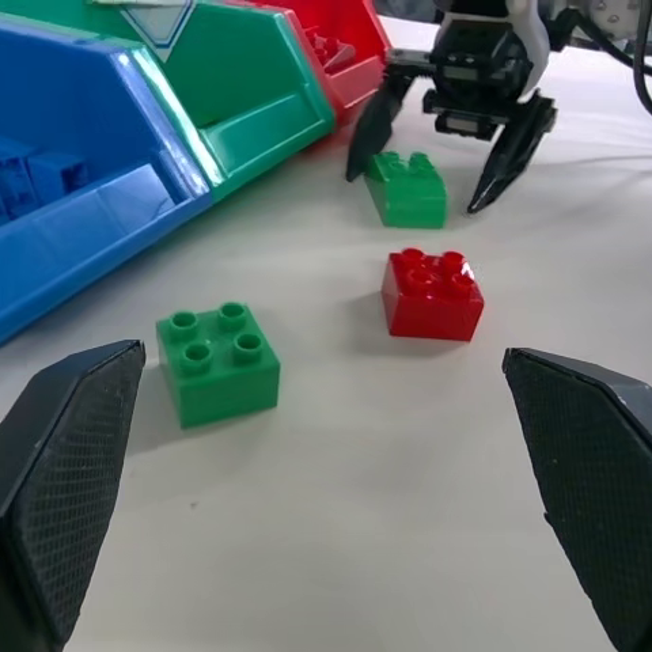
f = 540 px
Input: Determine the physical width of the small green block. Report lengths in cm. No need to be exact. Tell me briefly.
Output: About 3 cm.
